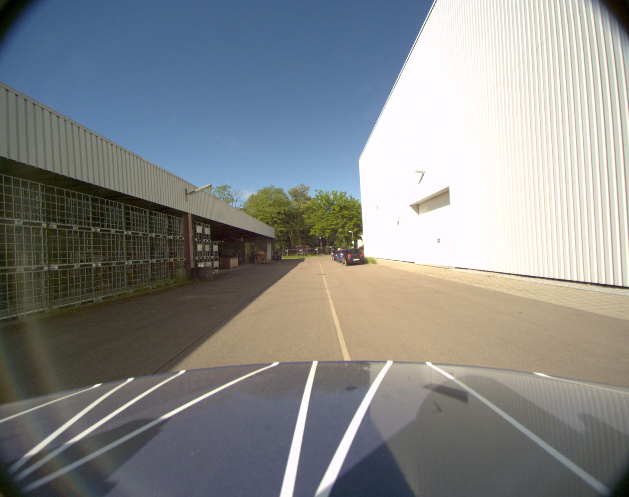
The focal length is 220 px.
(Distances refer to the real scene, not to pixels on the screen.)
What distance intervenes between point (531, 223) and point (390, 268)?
8844 mm

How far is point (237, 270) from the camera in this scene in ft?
64.3

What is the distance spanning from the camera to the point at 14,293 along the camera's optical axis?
5302 mm

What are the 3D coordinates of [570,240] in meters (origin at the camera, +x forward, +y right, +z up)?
(6.17, 7.12, 0.29)

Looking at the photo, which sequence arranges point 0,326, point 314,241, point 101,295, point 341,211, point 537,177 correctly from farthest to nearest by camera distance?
point 314,241 > point 341,211 > point 101,295 > point 537,177 > point 0,326

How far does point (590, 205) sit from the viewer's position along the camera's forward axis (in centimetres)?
568

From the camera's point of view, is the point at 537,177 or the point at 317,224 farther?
the point at 317,224

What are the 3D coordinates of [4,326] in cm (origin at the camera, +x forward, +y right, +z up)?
(534, -751, -182)

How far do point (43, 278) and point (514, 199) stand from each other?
51.7 feet

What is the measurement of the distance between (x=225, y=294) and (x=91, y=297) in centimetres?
399

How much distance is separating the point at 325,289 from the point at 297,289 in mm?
1219

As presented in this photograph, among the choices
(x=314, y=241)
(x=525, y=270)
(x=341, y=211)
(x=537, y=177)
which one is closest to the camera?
(x=537, y=177)

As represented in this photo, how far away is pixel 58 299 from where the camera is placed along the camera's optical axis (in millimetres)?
7205

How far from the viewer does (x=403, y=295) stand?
24.1ft

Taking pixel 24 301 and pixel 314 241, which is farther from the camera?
pixel 314 241

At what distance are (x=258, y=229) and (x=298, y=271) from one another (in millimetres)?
12709

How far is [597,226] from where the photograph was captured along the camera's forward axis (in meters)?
5.56

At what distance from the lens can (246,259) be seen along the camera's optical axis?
2850 centimetres

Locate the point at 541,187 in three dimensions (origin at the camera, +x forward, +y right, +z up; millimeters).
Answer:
(6883, 7031, 1967)

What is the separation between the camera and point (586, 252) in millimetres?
5793

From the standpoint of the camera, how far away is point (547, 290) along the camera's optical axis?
6351 mm

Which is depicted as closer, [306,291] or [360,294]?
[360,294]

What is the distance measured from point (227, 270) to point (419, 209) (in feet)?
55.3
